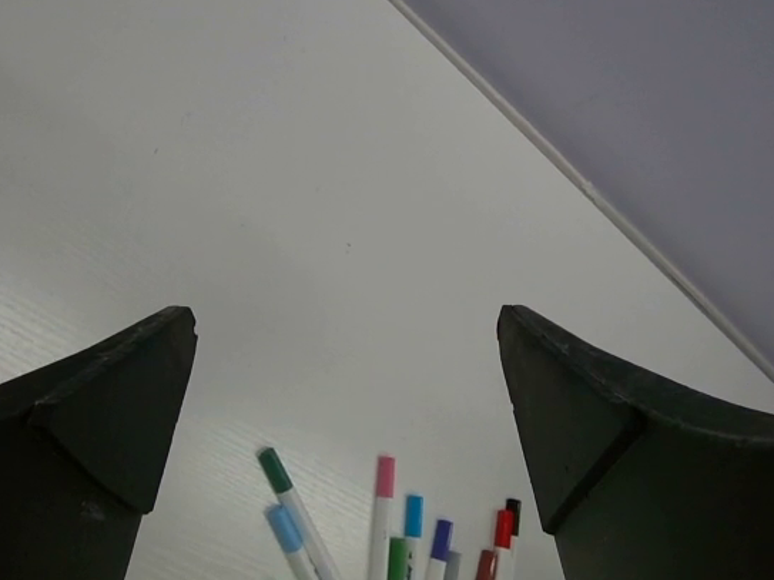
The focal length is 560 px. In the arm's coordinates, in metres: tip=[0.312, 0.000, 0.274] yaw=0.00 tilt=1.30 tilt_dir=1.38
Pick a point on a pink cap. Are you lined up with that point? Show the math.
Pink cap: pixel (387, 463)
Going straight down, the gripper lands at: (137, 399)
Gap right in the image ~ 0.193 m
Gap up in the image ~ -0.041 m
Image right, in the arm's axes = (cos(yaw), sin(yaw)) = (cos(0.00), sin(0.00)) = (1.000, 0.000)
Image up, in the arm's axes = (-sin(yaw), cos(yaw)) = (0.000, 1.000)
Move = gap right * image right + gap up * image up = 0.193 * (1.000, 0.000) + (-0.041) * (0.000, 1.000) = (0.193, -0.041) m
Goal = tip + move = (0.312, 0.000) + (0.193, -0.041) = (0.505, -0.041) m
Distance to move = sqrt(0.193**2 + (-0.041)**2) = 0.197 m
Lined up (within 0.02 m)? 0.197 >= 0.02, so no
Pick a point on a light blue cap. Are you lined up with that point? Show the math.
Light blue cap: pixel (288, 537)
Going straight down, the gripper lands at: (137, 399)
Gap right in the image ~ 0.109 m
Gap up in the image ~ -0.088 m
Image right, in the arm's axes = (cos(yaw), sin(yaw)) = (cos(0.00), sin(0.00)) = (1.000, 0.000)
Image up, in the arm's axes = (-sin(yaw), cos(yaw)) = (0.000, 1.000)
Move = gap right * image right + gap up * image up = 0.109 * (1.000, 0.000) + (-0.088) * (0.000, 1.000) = (0.109, -0.088) m
Goal = tip + move = (0.312, 0.000) + (0.109, -0.088) = (0.421, -0.088) m
Distance to move = sqrt(0.109**2 + (-0.088)**2) = 0.140 m
Lined up (within 0.02 m)? 0.140 >= 0.02, so no
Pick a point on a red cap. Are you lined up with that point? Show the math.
Red cap: pixel (503, 516)
Going straight down, the gripper lands at: (137, 399)
Gap right in the image ~ 0.319 m
Gap up in the image ~ -0.088 m
Image right, in the arm's axes = (cos(yaw), sin(yaw)) = (cos(0.00), sin(0.00)) = (1.000, 0.000)
Image up, in the arm's axes = (-sin(yaw), cos(yaw)) = (0.000, 1.000)
Move = gap right * image right + gap up * image up = 0.319 * (1.000, 0.000) + (-0.088) * (0.000, 1.000) = (0.319, -0.088) m
Goal = tip + move = (0.312, 0.000) + (0.319, -0.088) = (0.631, -0.088) m
Distance to move = sqrt(0.319**2 + (-0.088)**2) = 0.331 m
Lined up (within 0.02 m)? 0.331 >= 0.02, so no
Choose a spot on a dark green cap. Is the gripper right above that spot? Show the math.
Dark green cap: pixel (275, 475)
Going straight down, the gripper lands at: (137, 399)
Gap right in the image ~ 0.098 m
Gap up in the image ~ -0.048 m
Image right, in the arm's axes = (cos(yaw), sin(yaw)) = (cos(0.00), sin(0.00)) = (1.000, 0.000)
Image up, in the arm's axes = (-sin(yaw), cos(yaw)) = (0.000, 1.000)
Move = gap right * image right + gap up * image up = 0.098 * (1.000, 0.000) + (-0.048) * (0.000, 1.000) = (0.098, -0.048) m
Goal = tip + move = (0.312, 0.000) + (0.098, -0.048) = (0.410, -0.048) m
Distance to move = sqrt(0.098**2 + (-0.048)**2) = 0.109 m
Lined up (within 0.02 m)? 0.109 >= 0.02, so no
